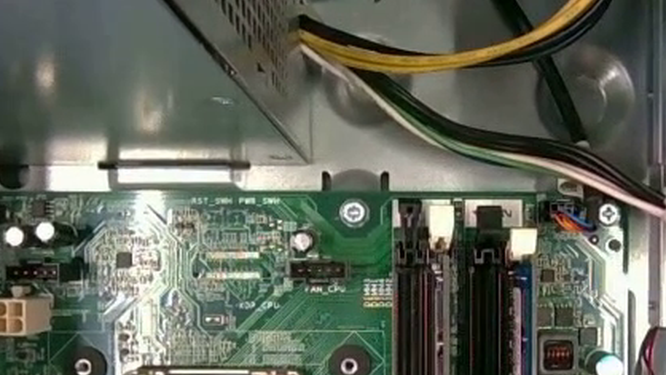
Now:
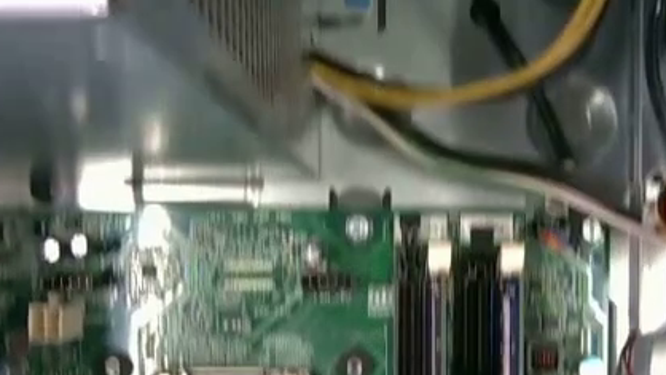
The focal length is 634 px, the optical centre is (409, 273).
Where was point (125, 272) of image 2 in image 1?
[97, 261]
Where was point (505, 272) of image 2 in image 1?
[515, 259]
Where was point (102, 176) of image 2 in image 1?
[75, 158]
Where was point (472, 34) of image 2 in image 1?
[476, 2]
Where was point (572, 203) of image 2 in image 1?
[587, 186]
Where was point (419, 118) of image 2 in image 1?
[420, 93]
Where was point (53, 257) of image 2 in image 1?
[16, 243]
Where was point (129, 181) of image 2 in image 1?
[104, 163]
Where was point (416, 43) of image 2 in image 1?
[416, 14]
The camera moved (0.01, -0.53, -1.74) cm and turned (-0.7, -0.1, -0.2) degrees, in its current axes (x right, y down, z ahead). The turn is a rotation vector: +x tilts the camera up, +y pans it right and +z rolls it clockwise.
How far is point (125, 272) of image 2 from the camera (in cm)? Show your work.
Same point in image 1: (97, 261)
Lens distortion: small
With the camera's turn undone = (97, 261) rotated by (0.7, 0.1, 0.2) degrees = (98, 252)
Disparity in x = 98 - 125 = -27 px
Pixels from centre = 98 - 409 = -311 px
Depth = (focal length * move right - pixels from centre * move ahead) / disparity = (634 * 0.01 - (-311) * (-1.74)) / (-27) = (6.34 - 541.14) / (-27) = -534.8 / (-27) = 19.8 cm
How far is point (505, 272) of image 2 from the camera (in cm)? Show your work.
Same point in image 1: (515, 259)
Lens distortion: small
With the camera's turn undone = (515, 259) rotated by (0.7, 0.1, 0.2) degrees = (516, 252)
Disparity in y = 252 - 272 = -20 px
Pixels from centre = 252 - 273 = -21 px
Depth = (focal length * move down - pixels from centre * move ahead) / disparity = (634 * (-0.53) - (-21) * (-1.74)) / (-20) = (-336.02 - 36.54) / (-20) = -372.56 / (-20) = 18.6 cm
